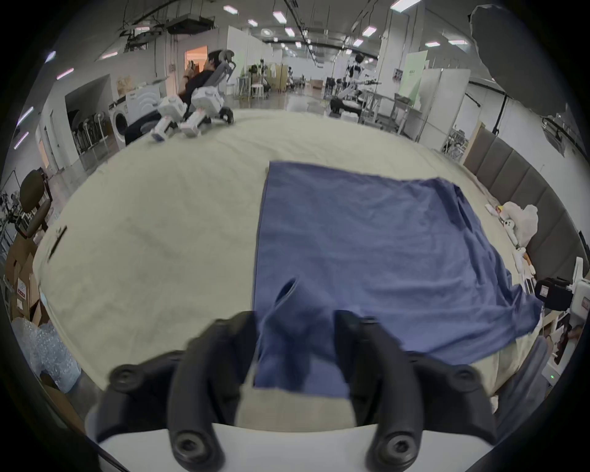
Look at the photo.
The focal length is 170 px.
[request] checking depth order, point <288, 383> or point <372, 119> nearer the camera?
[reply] point <288, 383>
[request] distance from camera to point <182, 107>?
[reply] 50.4 cm
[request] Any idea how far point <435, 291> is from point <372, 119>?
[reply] 409.8 cm
